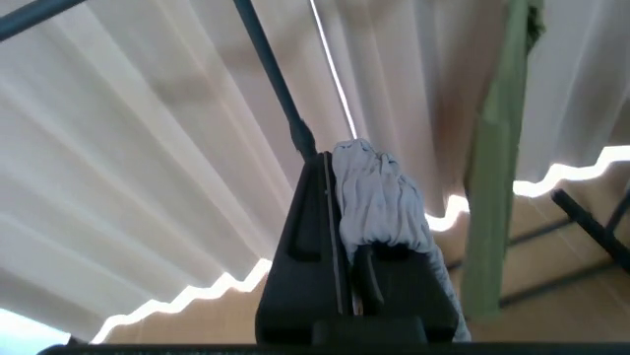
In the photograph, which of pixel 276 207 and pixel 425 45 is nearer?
pixel 425 45

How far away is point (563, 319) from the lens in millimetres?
935

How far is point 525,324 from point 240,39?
43.71 inches

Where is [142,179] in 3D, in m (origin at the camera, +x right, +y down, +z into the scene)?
(-0.440, 0.001, 0.817)

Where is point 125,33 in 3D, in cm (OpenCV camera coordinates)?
(-34.3, -26.7, 57.5)

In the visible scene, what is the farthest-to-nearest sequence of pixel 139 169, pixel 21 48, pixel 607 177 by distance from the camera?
pixel 607 177 → pixel 139 169 → pixel 21 48

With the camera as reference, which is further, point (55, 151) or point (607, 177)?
point (607, 177)

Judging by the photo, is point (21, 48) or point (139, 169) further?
point (139, 169)

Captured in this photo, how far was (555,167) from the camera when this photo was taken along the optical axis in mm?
1049

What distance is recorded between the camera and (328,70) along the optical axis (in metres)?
0.70

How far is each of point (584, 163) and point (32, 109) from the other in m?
1.53

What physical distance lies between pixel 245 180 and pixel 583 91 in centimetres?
93.8

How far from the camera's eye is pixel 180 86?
0.66m

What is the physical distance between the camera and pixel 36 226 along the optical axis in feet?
2.83

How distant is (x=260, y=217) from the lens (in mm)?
994

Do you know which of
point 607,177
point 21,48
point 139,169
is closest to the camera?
point 21,48

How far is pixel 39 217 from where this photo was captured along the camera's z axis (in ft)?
2.76

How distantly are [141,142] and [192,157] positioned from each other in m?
0.12

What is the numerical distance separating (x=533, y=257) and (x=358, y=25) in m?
0.96

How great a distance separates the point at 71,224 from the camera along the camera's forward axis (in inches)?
34.48

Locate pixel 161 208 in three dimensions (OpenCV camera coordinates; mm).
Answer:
(-427, 81, 897)

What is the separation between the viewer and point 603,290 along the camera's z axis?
94.2cm

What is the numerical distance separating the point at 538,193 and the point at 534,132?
1.068ft
